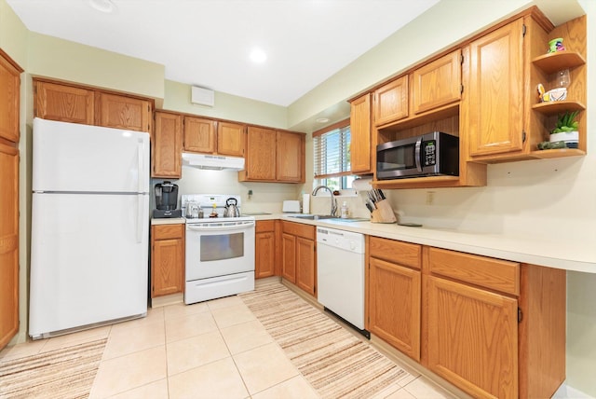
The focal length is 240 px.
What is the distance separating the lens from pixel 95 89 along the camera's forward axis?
2369 millimetres

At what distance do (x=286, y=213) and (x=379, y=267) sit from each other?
2.31 m

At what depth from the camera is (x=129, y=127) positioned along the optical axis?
2.52 m

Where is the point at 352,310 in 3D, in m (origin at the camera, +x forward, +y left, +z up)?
(2.12, -0.48, -0.97)

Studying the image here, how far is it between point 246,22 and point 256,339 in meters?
2.65

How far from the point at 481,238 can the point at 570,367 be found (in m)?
0.89

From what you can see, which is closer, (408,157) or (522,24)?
(522,24)

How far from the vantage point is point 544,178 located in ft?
5.09

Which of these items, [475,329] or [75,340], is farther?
[75,340]

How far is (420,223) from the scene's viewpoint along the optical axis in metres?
2.27

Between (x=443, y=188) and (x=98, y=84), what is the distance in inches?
131

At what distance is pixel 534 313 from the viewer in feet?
3.88

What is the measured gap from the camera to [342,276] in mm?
2213

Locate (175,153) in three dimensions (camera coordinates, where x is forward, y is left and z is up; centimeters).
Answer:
(306, 155, 58)

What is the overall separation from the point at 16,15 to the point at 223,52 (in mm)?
1539

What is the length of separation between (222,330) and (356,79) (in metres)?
2.77

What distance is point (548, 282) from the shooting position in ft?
4.25

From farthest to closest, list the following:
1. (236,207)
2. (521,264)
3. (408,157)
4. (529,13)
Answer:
(236,207), (408,157), (529,13), (521,264)

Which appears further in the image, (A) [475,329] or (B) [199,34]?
(B) [199,34]

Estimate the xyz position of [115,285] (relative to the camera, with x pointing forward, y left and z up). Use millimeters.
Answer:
(2256, 1702, -801)

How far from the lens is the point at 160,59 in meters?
2.53

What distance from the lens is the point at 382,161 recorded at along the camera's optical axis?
2.25 metres

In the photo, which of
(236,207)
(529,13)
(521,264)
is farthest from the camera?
(236,207)
